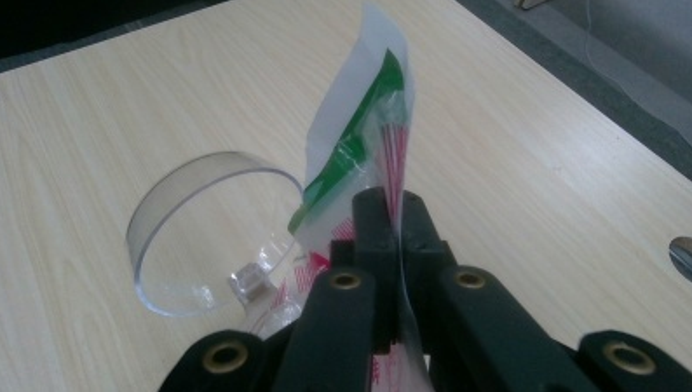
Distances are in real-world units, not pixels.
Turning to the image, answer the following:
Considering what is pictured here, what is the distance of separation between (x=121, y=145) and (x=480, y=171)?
345 millimetres

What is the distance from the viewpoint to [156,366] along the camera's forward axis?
0.27 meters

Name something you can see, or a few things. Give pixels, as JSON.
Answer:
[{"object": "bag", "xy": [363, 140]}]

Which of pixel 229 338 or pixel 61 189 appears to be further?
pixel 61 189

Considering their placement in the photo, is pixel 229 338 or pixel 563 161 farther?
pixel 563 161

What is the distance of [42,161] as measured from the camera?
340 mm

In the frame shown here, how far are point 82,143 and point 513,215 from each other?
1.336ft

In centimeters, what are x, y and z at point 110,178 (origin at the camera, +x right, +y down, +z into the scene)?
(-20.9, -1.6, 33.6)

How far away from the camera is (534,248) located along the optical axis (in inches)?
13.24

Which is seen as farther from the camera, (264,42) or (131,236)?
(264,42)

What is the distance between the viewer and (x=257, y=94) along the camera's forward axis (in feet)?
1.31

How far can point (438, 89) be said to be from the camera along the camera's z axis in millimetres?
426

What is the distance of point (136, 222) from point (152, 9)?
1.901 ft

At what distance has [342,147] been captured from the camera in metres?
0.14

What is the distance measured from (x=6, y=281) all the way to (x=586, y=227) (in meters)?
0.49

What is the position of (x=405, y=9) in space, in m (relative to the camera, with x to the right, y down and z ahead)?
(0.078, -0.246, 0.494)

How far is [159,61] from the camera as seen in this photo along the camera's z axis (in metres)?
0.41

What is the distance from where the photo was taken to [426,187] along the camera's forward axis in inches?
14.15
